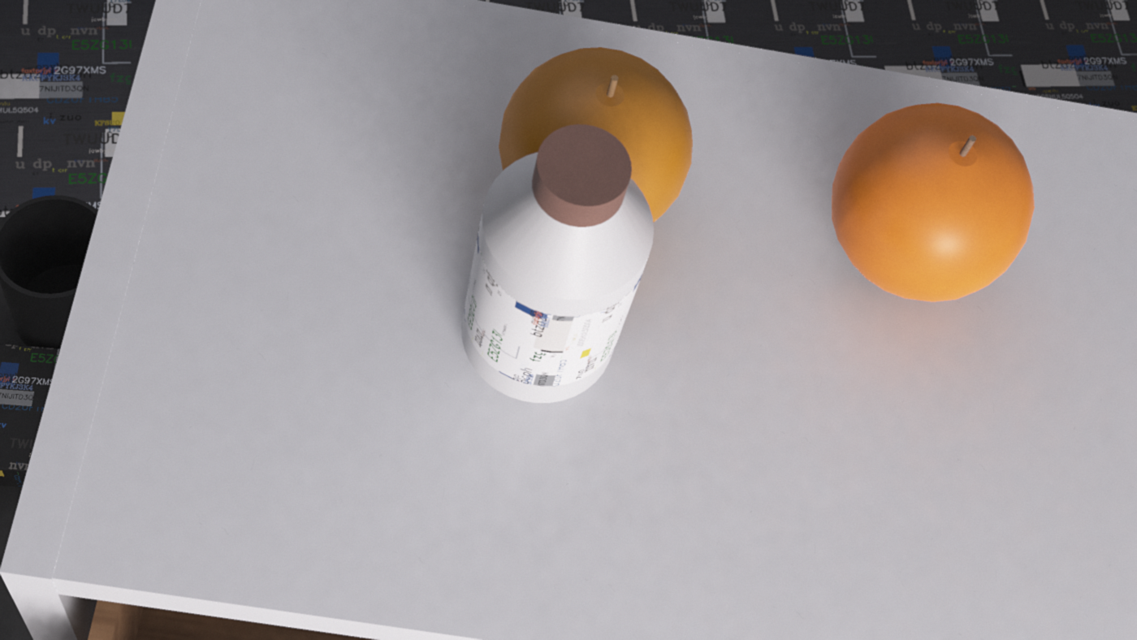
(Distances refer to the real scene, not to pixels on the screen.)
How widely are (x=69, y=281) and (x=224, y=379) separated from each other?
1.829ft

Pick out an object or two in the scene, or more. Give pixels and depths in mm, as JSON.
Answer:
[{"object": "bottle", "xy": [555, 266], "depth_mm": 539}]

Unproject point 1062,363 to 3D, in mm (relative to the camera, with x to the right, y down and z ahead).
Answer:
(192, 17, 656)

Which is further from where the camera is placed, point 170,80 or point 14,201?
point 14,201

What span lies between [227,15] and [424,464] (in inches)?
8.14

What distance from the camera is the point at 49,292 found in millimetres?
1114

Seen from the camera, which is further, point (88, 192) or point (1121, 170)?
point (88, 192)

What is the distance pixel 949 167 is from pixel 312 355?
0.788 feet

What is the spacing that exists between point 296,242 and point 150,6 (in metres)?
1.533

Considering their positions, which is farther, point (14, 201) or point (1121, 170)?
point (14, 201)

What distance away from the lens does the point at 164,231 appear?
628 mm

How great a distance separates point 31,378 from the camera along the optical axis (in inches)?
41.64

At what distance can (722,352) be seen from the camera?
637 mm

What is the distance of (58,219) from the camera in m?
1.072

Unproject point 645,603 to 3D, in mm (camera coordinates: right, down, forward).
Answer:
(27, 99, 588)

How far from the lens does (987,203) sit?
60.6 centimetres

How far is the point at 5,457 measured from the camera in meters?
1.032

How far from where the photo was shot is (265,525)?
0.582 metres
